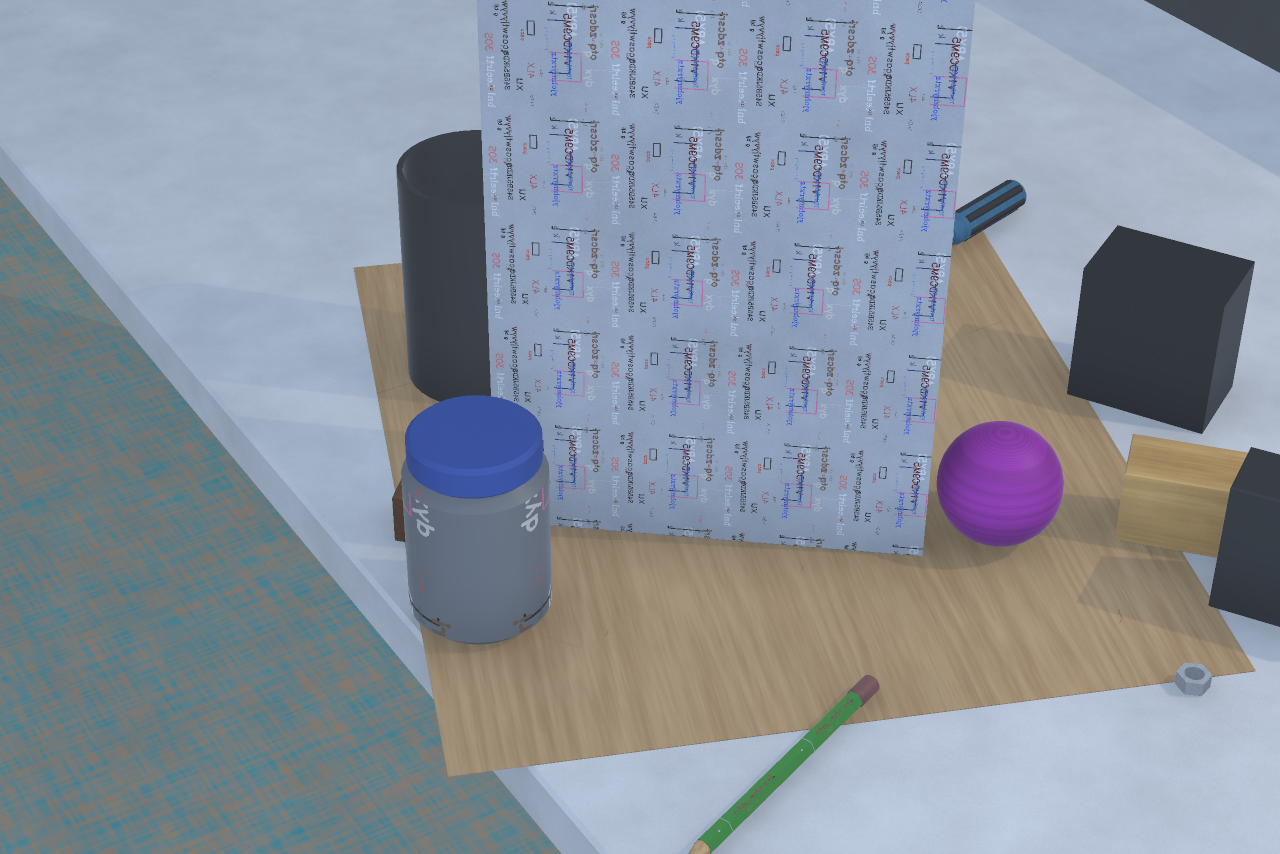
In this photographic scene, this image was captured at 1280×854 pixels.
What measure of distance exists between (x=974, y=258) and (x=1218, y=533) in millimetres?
273

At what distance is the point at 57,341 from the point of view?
2574 millimetres

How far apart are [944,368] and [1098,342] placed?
0.271 ft

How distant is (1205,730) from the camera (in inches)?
38.25

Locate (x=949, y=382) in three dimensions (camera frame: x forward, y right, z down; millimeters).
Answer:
(1180, 155, -22)

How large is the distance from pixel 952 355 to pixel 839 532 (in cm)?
17.6

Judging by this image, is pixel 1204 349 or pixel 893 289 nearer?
pixel 893 289

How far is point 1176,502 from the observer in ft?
3.458

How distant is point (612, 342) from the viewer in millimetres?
1018

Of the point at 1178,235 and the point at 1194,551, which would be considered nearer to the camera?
the point at 1194,551

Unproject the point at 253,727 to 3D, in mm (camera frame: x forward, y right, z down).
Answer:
(2068, -339, 264)

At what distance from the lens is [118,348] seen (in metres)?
2.563

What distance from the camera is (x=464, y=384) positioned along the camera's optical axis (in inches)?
45.32

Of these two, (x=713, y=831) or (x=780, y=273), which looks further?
(x=780, y=273)

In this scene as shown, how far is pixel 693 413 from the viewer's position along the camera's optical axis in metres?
1.034

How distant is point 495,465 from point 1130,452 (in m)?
0.301

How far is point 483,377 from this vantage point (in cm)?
114.8
